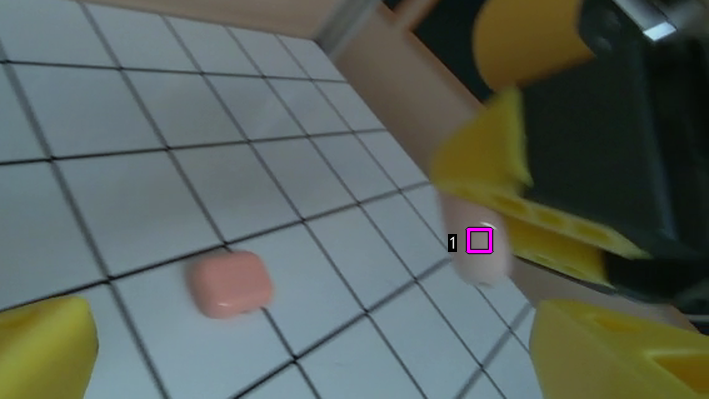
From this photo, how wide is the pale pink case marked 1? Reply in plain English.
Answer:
The pale pink case marked 1 has a width of 1.9 centimeters.
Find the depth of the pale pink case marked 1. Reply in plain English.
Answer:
Along the camera's viewing axis, the pale pink case marked 1 is 16.3 centimeters out.
